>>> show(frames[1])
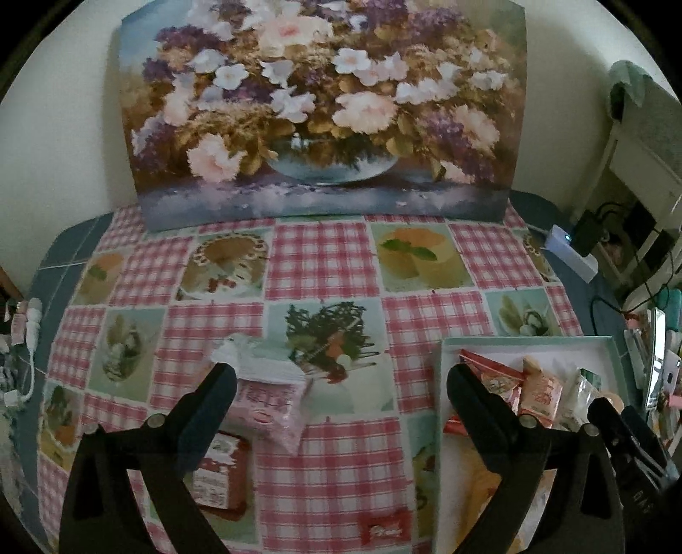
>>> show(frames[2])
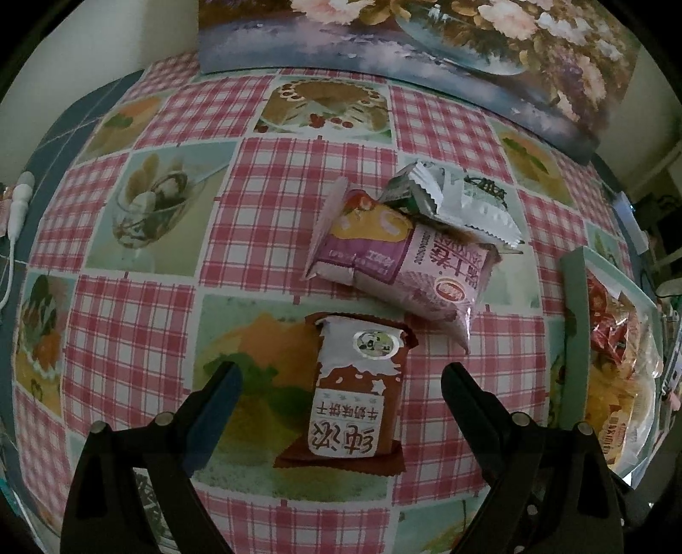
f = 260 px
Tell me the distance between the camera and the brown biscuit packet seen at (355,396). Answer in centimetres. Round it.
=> 11 centimeters
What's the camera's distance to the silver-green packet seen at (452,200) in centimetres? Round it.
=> 10 centimeters
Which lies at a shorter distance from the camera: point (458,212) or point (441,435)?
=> point (458,212)
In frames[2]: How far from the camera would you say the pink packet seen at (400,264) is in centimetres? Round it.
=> 12 centimeters
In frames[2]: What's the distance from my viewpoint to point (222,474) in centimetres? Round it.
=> 11 centimeters
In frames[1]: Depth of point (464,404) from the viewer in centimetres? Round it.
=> 9 centimeters
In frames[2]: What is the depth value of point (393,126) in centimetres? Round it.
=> 19 centimeters
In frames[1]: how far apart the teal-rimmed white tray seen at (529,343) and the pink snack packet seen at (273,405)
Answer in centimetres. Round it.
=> 25 centimeters
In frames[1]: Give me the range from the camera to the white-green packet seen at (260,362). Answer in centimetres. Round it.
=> 17 centimeters
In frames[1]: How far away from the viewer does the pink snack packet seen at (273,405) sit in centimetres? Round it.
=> 18 centimeters
